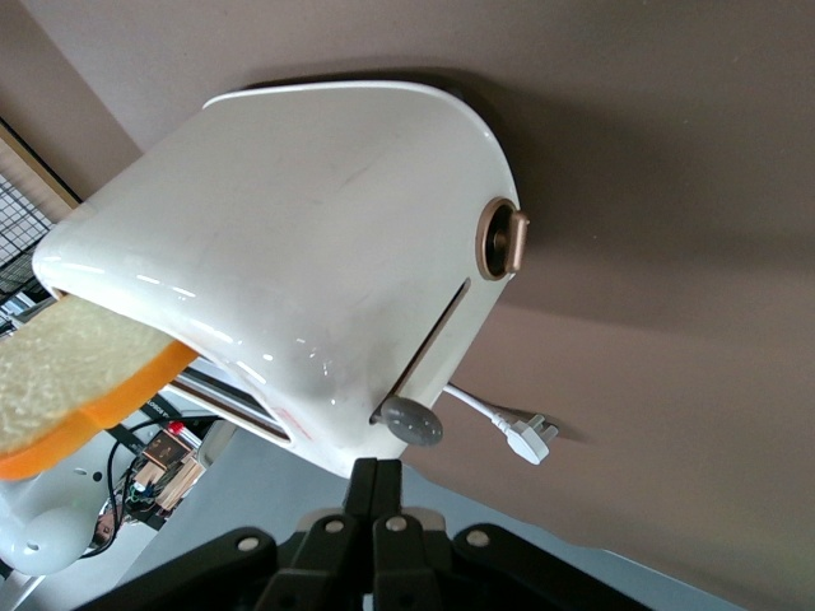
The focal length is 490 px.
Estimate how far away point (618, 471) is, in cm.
42.6
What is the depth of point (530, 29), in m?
0.193
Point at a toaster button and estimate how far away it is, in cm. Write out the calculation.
Position in the image: (413, 419)
Edge pixels: (380, 404), (441, 439)
Size in the image = sqrt((441 - 380)^2 + (439 - 404)^2) = 70 px
True size ≈ 2.5 cm
Depth = focal length * true size / size in the image = 490 * 2.5 / 70 = 17.5 cm
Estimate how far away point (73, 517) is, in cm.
64.5
